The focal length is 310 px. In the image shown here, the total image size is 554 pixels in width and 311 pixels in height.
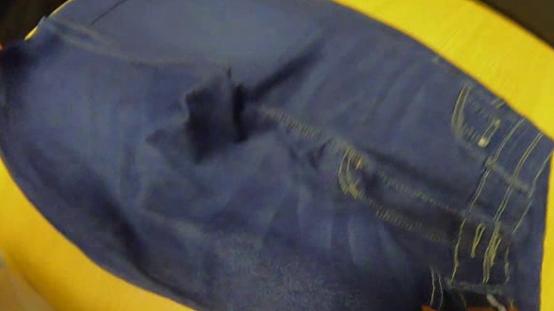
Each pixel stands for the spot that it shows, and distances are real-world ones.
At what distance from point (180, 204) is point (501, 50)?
0.408 meters

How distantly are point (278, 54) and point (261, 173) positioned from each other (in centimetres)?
13.3

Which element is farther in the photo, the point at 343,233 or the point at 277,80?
the point at 277,80

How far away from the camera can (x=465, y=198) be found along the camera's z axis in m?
0.198

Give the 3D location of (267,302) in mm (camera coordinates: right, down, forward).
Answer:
(-15, 111, 186)

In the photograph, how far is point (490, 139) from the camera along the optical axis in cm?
22.0

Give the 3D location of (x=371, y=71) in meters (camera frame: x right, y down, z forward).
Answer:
(0.083, -0.092, 0.267)

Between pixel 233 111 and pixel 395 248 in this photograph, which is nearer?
pixel 395 248

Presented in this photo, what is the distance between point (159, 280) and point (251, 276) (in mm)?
81

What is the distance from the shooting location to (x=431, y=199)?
203 mm

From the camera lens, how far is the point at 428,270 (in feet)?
0.581

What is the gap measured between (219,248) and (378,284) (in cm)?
11.7

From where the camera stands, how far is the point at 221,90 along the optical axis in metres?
0.257

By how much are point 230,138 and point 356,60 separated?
0.466ft

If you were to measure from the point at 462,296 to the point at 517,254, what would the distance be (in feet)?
0.213

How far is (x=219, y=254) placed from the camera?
21.0 centimetres

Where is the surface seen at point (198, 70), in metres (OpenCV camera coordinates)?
(-0.082, -0.090, 0.275)

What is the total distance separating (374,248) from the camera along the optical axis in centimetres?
19.1

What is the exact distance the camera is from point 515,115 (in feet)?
0.754

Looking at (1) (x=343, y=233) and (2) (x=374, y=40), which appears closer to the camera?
(1) (x=343, y=233)

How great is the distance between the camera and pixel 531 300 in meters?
0.154
